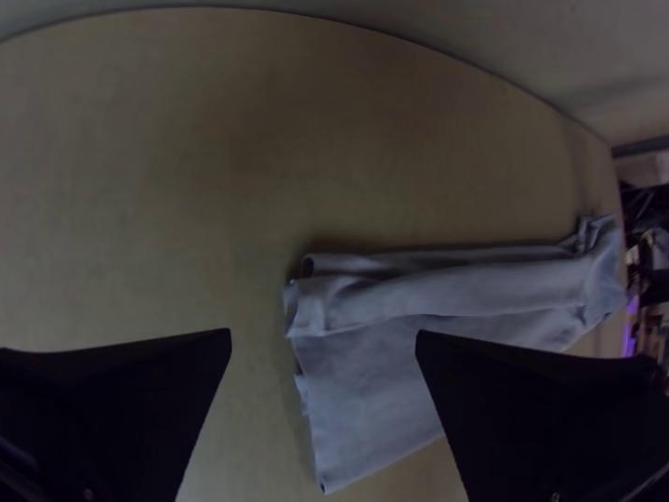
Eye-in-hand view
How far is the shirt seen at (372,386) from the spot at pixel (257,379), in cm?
~8.8 centimeters
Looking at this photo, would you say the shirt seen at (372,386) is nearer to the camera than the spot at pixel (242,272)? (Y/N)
N
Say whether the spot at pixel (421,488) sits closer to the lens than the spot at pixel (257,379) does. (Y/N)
N
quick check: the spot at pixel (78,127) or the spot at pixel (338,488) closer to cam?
The spot at pixel (78,127)
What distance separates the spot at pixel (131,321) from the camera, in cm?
~15.7 centimeters
